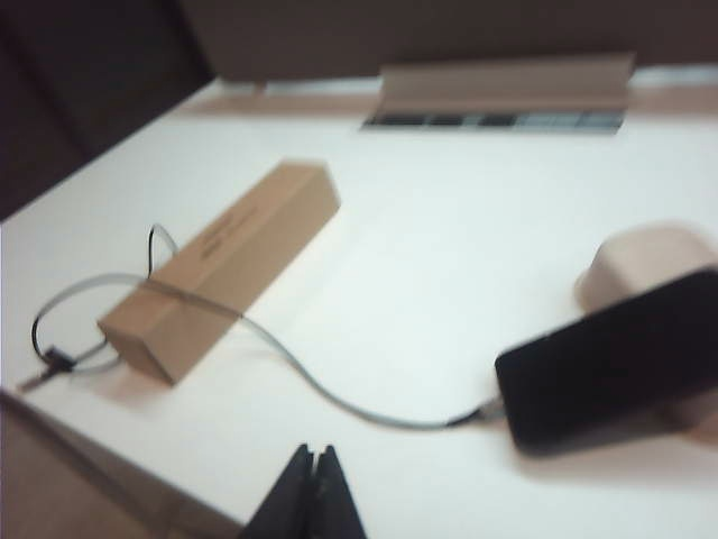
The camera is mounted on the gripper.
| point x=592, y=154 range from camera | 23 inches |
| additional distance point x=61, y=157 beyond point x=700, y=173 | 85 inches |
| lens-to-point x=343, y=96 distance | 36 inches |
| point x=61, y=253 distance from lens | 29 inches |
| farther one between point x=452, y=402 and point x=42, y=18 | point x=42, y=18 |
